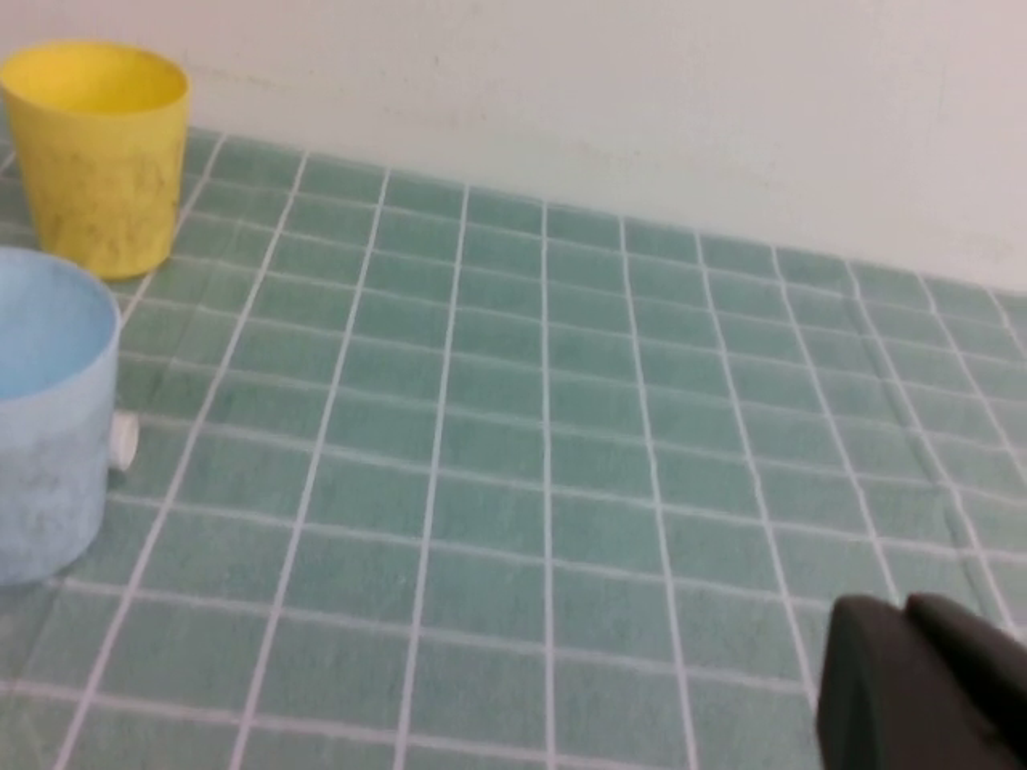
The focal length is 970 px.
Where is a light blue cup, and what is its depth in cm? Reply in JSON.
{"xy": [58, 313], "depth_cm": 33.1}
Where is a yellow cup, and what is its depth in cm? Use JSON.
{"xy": [116, 137], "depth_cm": 41.8}
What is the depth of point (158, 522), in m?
0.36
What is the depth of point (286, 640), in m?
0.34
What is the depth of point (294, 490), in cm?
38.9
